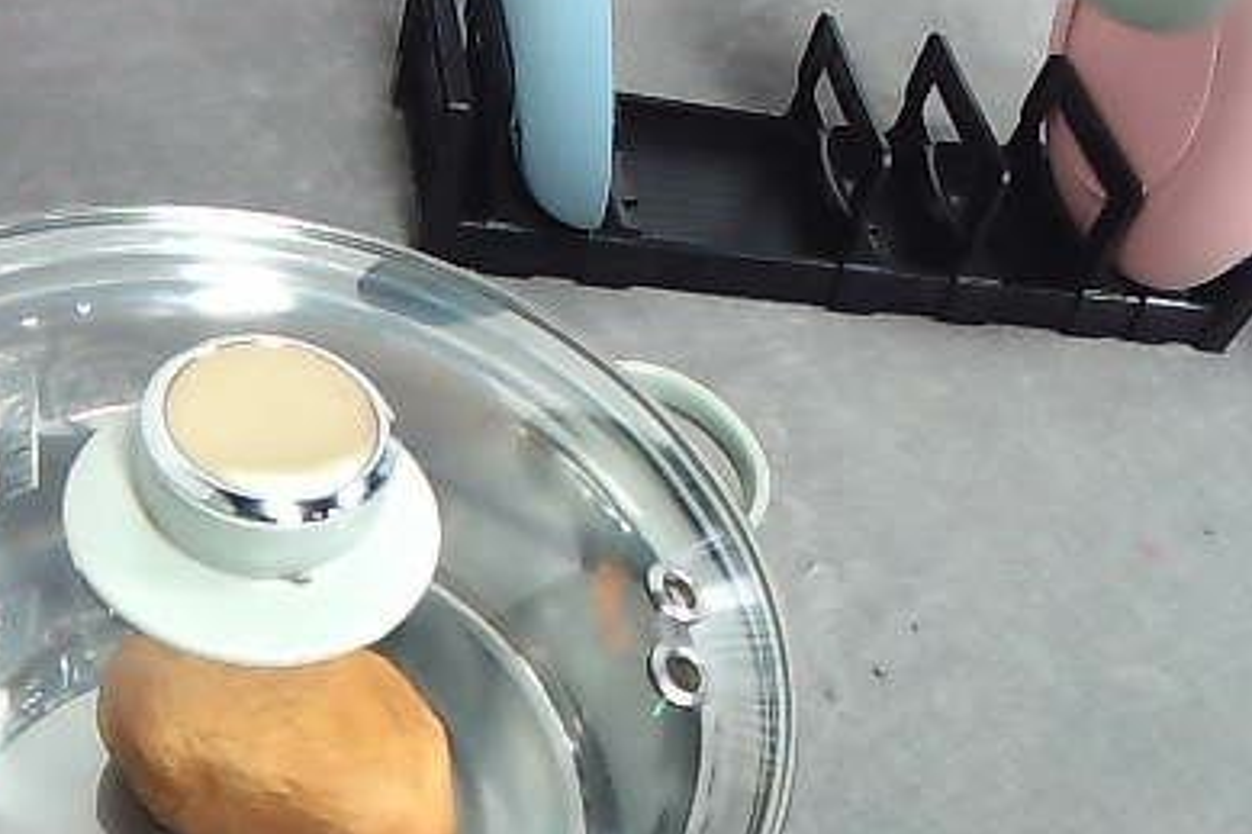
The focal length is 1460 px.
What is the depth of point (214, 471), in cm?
26.0
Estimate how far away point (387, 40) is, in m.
0.702
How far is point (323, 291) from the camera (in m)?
0.385
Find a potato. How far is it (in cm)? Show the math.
Position in the image: (304, 777)
Edge pixels: (118, 765), (452, 788)
Size in pixels = sqrt((452 - 118)**2 + (788 - 765)**2) = 335 px
Actual size ~ 7.8 cm
Depth = focal length * actual size / size in pixels = 1460 * 7.8 / 335 = 34.0 cm
